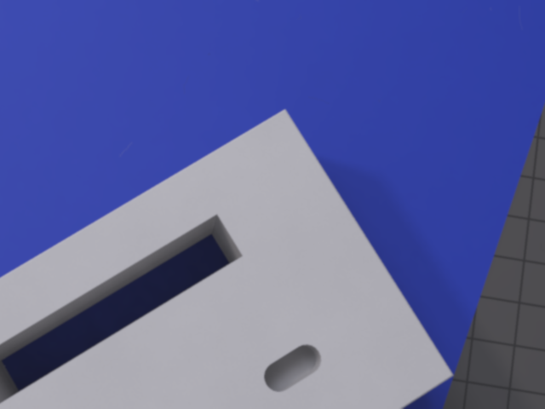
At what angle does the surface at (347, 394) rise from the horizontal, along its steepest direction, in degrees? 0
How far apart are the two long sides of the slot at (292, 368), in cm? 1.1
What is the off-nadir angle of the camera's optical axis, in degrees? 10
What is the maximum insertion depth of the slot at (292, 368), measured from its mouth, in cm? 1.4
